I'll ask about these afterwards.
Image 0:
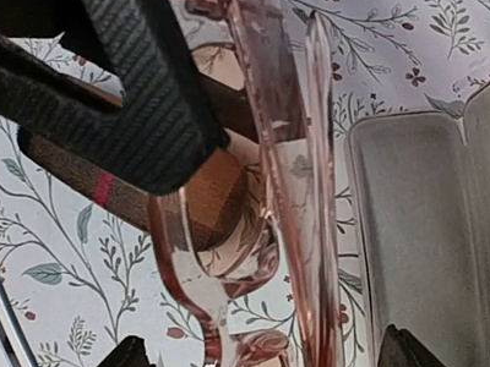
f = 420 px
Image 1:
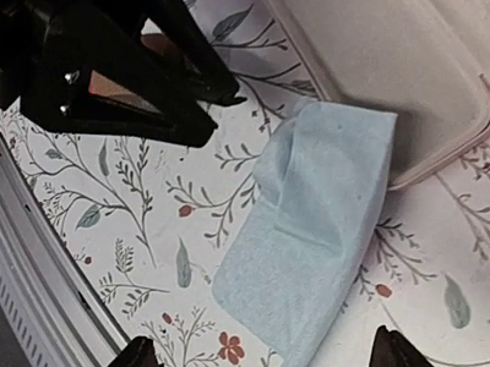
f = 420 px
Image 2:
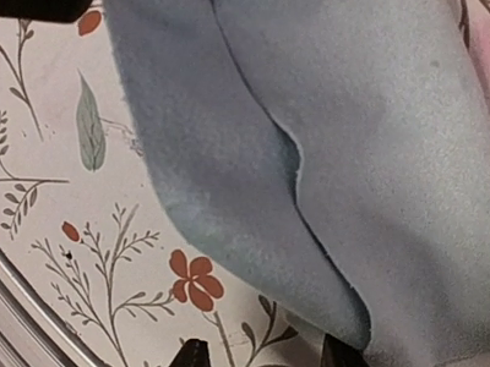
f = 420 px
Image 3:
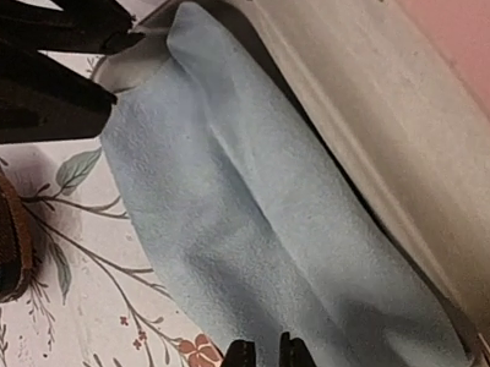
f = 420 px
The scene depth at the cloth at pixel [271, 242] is 119 mm.
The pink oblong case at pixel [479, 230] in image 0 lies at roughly 210 mm from the camera.
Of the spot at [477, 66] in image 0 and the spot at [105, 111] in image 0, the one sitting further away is the spot at [477, 66] in image 0.
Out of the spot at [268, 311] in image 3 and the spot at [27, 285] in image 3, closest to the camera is the spot at [268, 311] in image 3.
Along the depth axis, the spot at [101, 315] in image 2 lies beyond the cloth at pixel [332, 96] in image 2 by 47 mm.
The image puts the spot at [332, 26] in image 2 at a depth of 86 mm.
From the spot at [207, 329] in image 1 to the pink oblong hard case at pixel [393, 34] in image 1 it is 192 mm.
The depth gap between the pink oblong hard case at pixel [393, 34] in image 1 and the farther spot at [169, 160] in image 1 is 74 mm.
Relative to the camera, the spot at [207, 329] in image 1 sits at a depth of 236 mm.
